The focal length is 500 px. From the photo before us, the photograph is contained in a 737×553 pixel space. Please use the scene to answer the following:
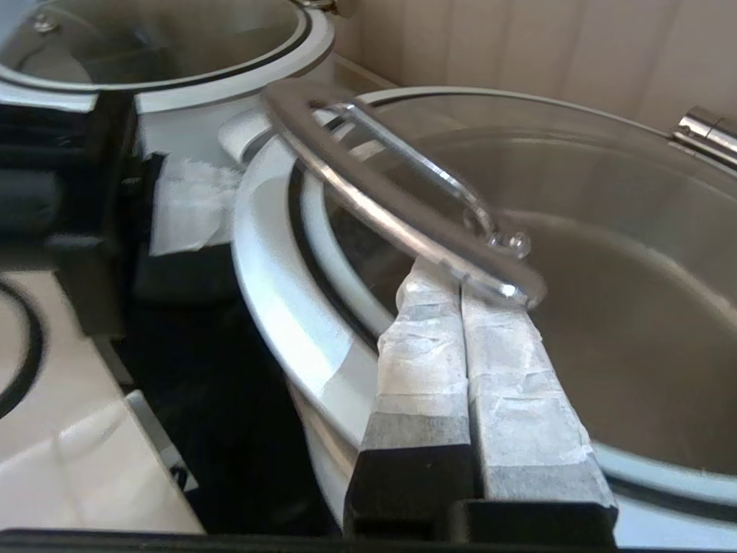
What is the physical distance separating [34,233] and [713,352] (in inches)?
13.07

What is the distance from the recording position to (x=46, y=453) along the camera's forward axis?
30.6cm

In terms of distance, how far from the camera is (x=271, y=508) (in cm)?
27.2

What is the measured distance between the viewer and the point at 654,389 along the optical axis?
267 millimetres

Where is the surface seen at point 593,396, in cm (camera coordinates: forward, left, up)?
(27.2, -12.9, -7.0)

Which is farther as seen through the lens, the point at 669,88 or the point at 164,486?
the point at 669,88

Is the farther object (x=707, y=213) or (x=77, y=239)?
(x=707, y=213)

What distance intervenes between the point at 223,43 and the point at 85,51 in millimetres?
140

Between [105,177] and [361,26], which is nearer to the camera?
[105,177]

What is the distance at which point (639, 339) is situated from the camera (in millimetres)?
290

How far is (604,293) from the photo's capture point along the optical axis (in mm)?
310

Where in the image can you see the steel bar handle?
(391, 200)

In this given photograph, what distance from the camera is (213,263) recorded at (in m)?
0.42

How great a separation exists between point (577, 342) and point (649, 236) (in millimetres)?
94

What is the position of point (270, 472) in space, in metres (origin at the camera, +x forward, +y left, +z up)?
(0.288, 0.056, -0.113)

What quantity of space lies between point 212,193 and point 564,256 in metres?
0.23

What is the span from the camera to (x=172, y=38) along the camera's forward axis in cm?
59.9

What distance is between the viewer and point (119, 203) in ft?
0.61
